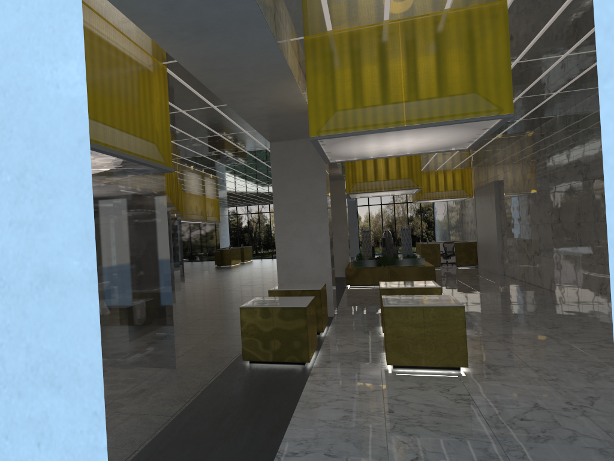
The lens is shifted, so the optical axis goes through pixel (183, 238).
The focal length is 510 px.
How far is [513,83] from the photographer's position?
1249 centimetres

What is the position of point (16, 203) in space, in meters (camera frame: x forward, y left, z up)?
(0.92, 0.30, 0.06)

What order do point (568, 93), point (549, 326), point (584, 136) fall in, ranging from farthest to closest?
point (584, 136) → point (568, 93) → point (549, 326)

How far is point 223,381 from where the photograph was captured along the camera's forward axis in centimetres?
897

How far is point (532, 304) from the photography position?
15.6 meters

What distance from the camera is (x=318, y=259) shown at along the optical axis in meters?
15.4

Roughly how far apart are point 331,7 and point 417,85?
1.93 meters

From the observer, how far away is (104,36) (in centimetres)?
769

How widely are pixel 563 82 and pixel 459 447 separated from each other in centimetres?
1126

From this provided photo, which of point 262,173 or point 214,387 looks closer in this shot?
point 214,387

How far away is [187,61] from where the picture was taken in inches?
323

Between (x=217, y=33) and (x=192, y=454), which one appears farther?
(x=217, y=33)

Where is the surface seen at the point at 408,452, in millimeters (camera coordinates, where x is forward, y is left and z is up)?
(5731, -2522, -2394)

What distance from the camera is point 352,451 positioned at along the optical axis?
5.83 m

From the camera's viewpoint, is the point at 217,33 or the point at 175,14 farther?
the point at 217,33

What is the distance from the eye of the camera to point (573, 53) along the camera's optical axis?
10.6 meters

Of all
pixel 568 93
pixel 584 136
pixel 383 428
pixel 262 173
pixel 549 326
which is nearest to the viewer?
pixel 383 428

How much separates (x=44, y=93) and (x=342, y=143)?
9.39 meters

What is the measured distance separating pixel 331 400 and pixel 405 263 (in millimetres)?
16607

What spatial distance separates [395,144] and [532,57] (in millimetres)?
3725

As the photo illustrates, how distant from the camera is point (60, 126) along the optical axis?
890mm

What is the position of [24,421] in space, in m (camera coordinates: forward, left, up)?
(0.93, 0.29, -0.33)

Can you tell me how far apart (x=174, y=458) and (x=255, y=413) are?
5.80 ft
